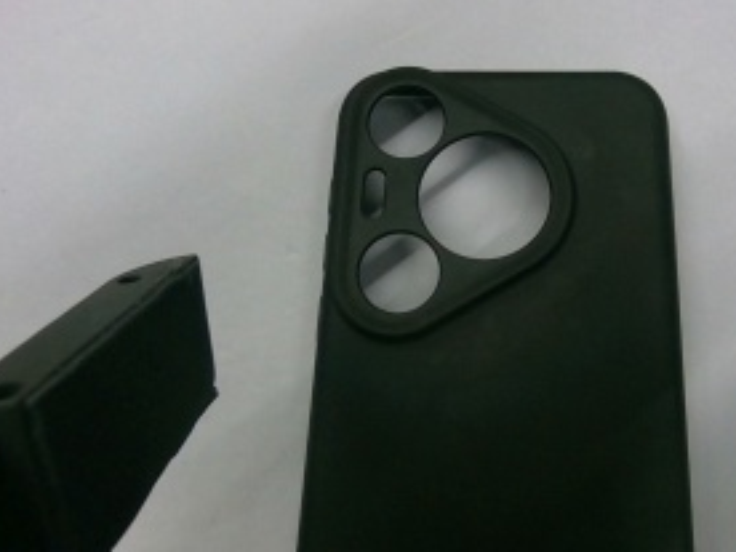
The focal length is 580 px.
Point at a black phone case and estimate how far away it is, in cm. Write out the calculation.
Location: (497, 436)
Edge pixels: (321, 310), (676, 310)
Apparent span = 676 - 321 = 355 px
Real span: about 7.9 cm
Distance from the camera = focal length * real span / apparent span = 580 * 7.9 / 355 = 12.9 cm
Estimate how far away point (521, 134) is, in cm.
13.8
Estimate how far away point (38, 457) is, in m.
0.056
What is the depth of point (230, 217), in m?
0.148
